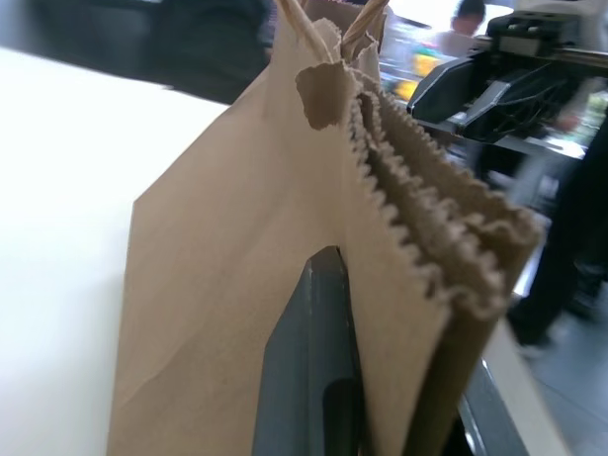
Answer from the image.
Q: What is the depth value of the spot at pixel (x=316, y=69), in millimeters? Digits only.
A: 87
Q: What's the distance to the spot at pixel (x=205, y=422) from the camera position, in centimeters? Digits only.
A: 9.8
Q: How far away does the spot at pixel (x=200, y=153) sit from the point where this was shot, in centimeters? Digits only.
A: 20.6
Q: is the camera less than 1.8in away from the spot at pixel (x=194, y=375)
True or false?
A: false
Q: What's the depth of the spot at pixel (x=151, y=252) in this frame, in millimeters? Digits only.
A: 183
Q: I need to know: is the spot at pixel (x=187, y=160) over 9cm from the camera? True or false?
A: true
